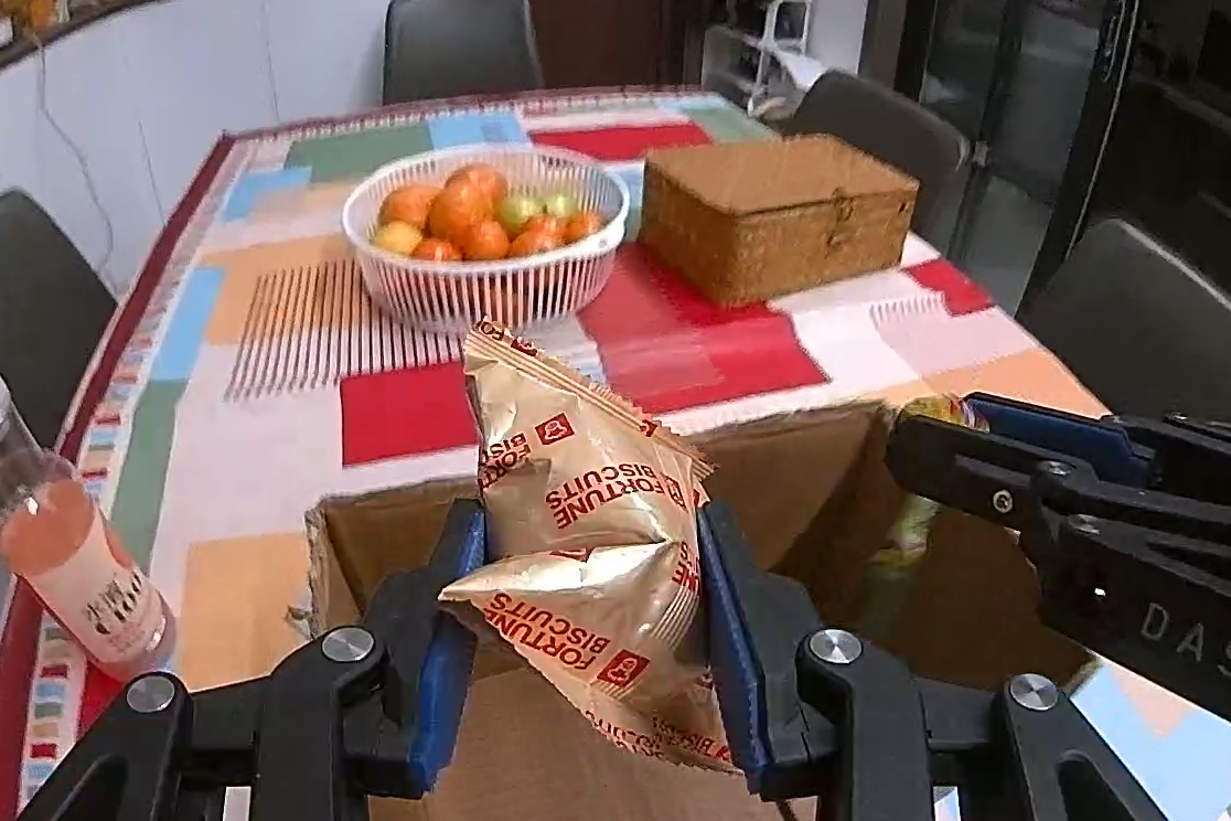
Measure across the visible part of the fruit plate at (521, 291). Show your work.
Actual span ≈ 22.3 cm
Opposite edges: (352, 248), (624, 228)
Apparent span = sqrt((624 - 352)^2 + (248 - 228)^2) = 273 px
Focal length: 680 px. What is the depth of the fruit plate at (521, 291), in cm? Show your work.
Distance = focal length * actual span / apparent span = 680 * 22.3 / 273 = 55.5 cm
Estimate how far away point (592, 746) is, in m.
0.280
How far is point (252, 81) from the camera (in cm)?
164.4
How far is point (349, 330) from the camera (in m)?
0.552
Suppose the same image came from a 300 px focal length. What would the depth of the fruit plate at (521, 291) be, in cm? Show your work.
Distance = focal length * actual span / apparent span = 300 * 22.3 / 273 = 24.5 cm
